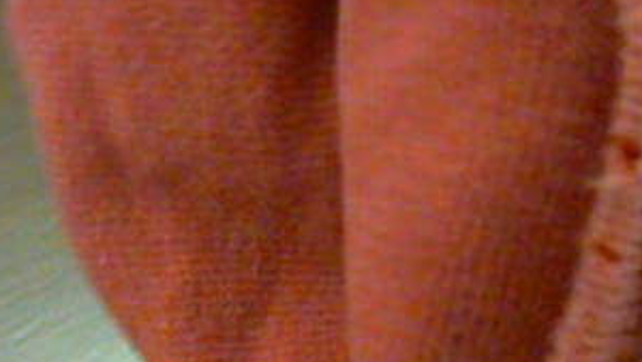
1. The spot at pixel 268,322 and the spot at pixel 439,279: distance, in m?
It comes to 0.029 m.
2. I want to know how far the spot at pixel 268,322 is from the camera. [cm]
It's about 9.1 cm away.
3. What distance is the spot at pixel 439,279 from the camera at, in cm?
Maybe 7.0 cm.
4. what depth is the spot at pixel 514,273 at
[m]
Around 0.069 m.
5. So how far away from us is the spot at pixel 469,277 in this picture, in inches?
It's 2.7 in away.
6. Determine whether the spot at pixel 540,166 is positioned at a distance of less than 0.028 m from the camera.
no
